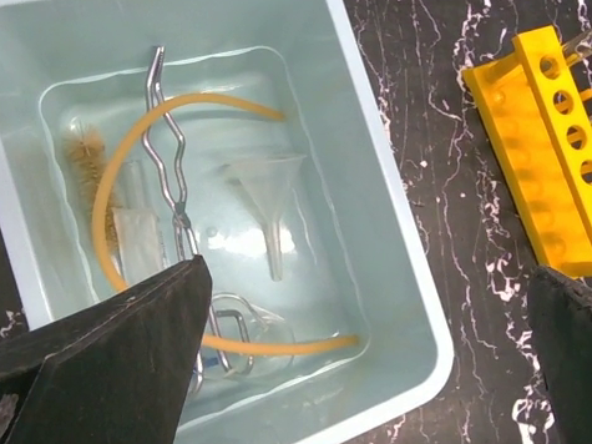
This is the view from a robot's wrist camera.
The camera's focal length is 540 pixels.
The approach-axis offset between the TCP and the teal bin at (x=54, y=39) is 20 cm.
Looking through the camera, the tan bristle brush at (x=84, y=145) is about 40 cm away.
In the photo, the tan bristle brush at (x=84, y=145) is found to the left of the gripper.
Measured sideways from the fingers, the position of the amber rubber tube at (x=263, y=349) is 7 cm to the left.
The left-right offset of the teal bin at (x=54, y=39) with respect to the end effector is 19 cm to the left.
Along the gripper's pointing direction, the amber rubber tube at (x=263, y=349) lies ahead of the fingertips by 7 cm.
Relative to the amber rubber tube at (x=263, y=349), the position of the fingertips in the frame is higher.
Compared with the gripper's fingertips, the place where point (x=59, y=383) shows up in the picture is lower.
